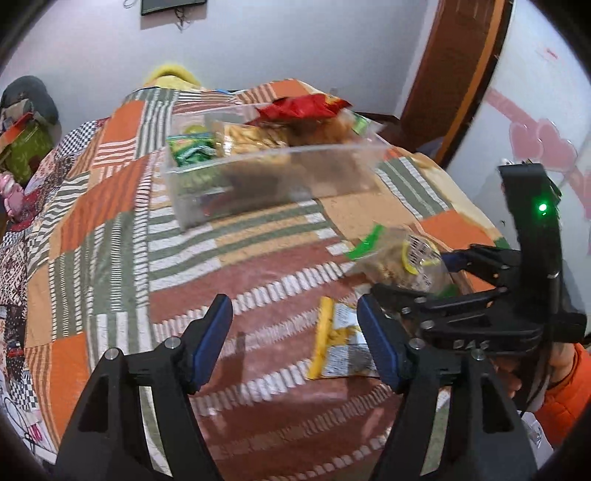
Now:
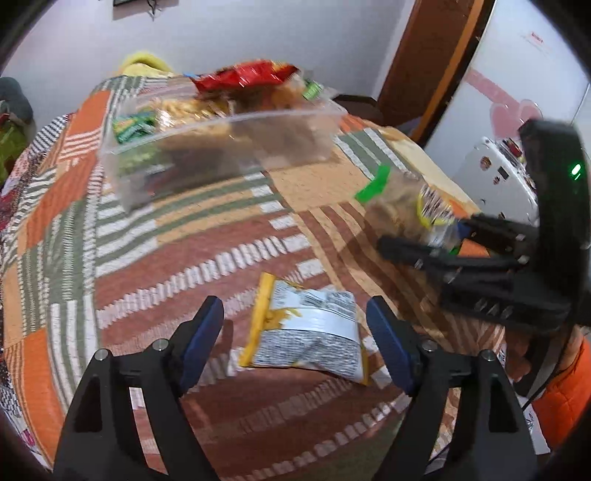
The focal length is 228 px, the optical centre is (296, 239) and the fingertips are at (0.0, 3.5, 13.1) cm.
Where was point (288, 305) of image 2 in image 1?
[351, 324]
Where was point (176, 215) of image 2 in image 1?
[236, 237]
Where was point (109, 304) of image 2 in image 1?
[170, 319]
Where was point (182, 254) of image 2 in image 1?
[247, 275]
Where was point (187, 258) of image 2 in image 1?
[253, 279]
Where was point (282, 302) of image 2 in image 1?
[344, 321]
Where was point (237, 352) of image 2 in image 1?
[304, 363]
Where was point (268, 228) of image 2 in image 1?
[326, 254]
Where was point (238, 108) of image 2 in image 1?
[290, 136]
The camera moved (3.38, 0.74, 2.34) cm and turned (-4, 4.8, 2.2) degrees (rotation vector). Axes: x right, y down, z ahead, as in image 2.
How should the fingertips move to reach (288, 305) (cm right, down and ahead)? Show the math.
In image 1: (351, 324)
Lens distortion: too large to triangulate
Depth by eye ≈ 13.5 cm
Right of the camera = (x - centre x) · depth / focal length = (288 - 296) · 13.5 / 228 = -0.5 cm
Down from the camera = (y - centre y) · depth / focal length = (305 - 239) · 13.5 / 228 = 3.9 cm
Offset = (right, down, depth) - fingertips = (-0.5, 3.9, 13.5) - (0.0, 3.5, 13.1) = (-0.5, 0.4, 0.4) cm
Between the fingers? yes
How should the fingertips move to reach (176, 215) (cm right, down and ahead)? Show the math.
In image 1: (236, 237)
Lens distortion: too large to triangulate
Depth by eye ≈ 18.9 cm
Right of the camera ≈ -11.1 cm
Down from the camera ≈ -2.2 cm
Offset = (right, down, depth) - fingertips = (-11.1, -2.2, 18.9) - (0.0, 3.5, 13.1) = (-11.1, -5.7, 5.8) cm
Between the fingers? no
